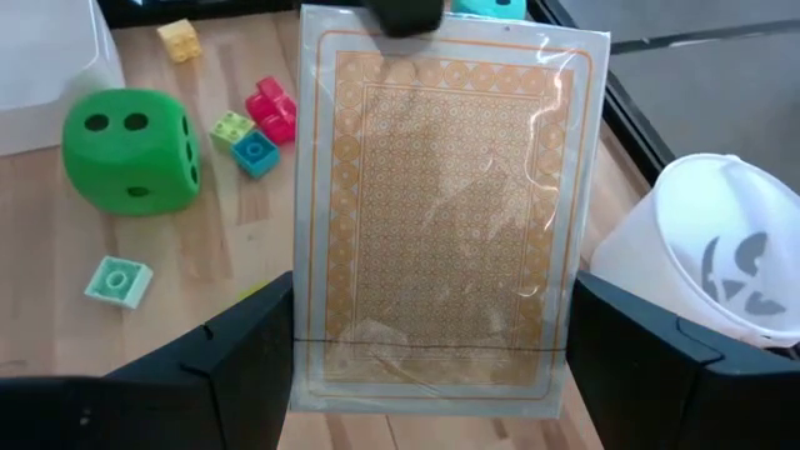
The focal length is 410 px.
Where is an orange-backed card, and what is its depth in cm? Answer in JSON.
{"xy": [448, 124], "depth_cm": 8.7}
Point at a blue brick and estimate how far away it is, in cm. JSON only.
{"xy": [256, 154], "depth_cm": 38.1}
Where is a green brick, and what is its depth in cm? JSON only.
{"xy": [234, 125], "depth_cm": 39.3}
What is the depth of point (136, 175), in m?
0.313
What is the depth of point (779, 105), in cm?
192.8
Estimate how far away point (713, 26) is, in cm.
214.6
